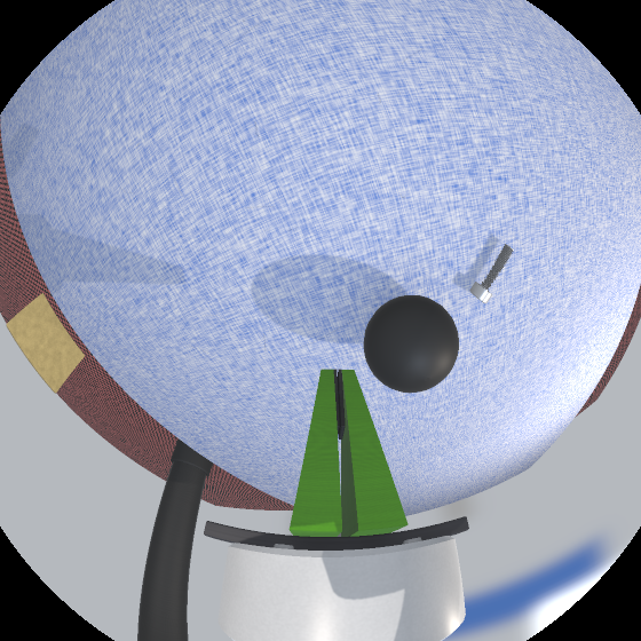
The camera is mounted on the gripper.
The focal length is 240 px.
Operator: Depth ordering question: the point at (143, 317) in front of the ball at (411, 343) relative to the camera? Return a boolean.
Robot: False
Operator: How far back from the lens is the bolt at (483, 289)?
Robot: 159 millimeters.
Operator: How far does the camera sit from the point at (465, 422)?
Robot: 304 millimeters.
